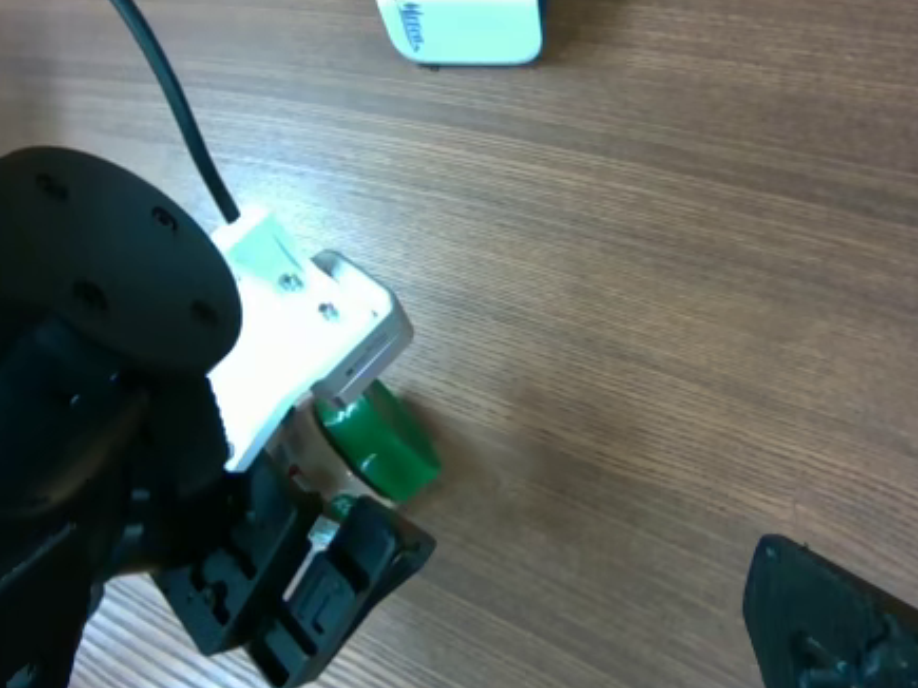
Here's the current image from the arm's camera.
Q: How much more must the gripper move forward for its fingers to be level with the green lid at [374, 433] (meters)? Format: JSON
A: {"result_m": 0.181}
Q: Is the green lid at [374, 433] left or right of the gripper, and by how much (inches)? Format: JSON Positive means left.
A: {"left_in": 0.8}
